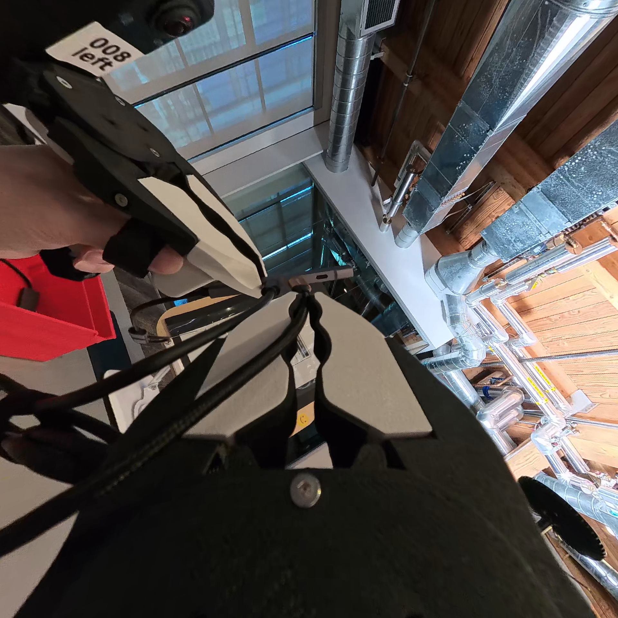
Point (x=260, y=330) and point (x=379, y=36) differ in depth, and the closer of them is point (x=260, y=330).
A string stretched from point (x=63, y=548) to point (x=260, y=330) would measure 6.9 centimeters.
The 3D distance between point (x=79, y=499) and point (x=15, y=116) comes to 334.1 centimeters.
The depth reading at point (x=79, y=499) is 6.5 centimeters.
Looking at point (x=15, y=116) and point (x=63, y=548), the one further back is point (x=15, y=116).
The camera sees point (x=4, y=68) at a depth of 11.9 centimeters.
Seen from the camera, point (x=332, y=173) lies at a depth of 346.1 centimeters.
